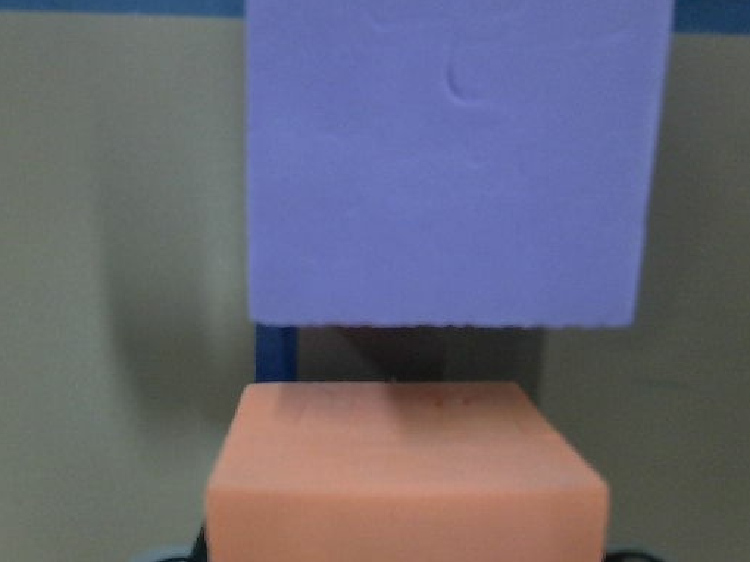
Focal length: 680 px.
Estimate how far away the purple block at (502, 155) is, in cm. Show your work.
True size: about 5.7 cm
Opposite edges: (247, 155), (653, 155)
Apparent size = 653 - 247 = 406 px
Depth = focal length * true size / apparent size = 680 * 5.7 / 406 = 9.5 cm
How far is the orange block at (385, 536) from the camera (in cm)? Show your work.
True size: about 6.1 cm
Opposite edges: (208, 536), (603, 536)
Apparent size = 603 - 208 = 395 px
Depth = focal length * true size / apparent size = 680 * 6.1 / 395 = 10.5 cm
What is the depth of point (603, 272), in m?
0.098
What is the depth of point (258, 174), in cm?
9.6
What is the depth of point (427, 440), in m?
0.120
